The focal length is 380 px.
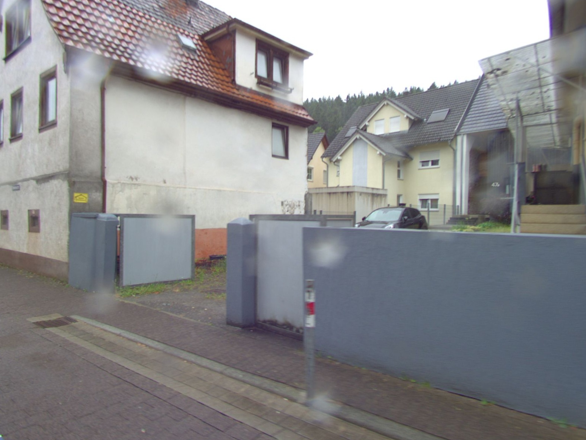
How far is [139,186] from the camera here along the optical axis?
29.7 feet

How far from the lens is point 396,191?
27.9 metres

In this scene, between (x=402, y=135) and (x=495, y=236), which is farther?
(x=402, y=135)

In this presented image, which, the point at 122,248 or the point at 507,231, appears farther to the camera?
the point at 507,231

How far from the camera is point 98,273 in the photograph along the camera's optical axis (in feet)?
23.7

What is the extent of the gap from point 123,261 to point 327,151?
90.1 feet

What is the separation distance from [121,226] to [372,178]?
71.3 ft

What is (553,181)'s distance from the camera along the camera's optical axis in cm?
962

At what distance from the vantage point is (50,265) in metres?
8.45

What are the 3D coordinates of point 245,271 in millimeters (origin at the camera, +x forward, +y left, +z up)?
(10085, 1287, -1354)

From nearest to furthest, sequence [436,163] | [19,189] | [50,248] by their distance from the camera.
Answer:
[50,248]
[19,189]
[436,163]

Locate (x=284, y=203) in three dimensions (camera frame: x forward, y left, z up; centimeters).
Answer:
(1333, 32, 58)

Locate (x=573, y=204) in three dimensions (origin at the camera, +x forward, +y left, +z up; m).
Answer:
(9.50, -6.61, 0.36)

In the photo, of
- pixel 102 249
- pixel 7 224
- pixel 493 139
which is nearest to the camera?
pixel 102 249

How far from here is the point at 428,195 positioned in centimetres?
2764

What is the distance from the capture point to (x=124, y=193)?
28.8 ft

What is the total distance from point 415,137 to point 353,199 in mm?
14395

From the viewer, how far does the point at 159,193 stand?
947 centimetres

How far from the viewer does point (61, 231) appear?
801 cm

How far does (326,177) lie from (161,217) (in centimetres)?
2494

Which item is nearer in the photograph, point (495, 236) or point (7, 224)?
point (7, 224)

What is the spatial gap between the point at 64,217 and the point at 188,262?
2.91m

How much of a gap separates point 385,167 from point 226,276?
19.5 m
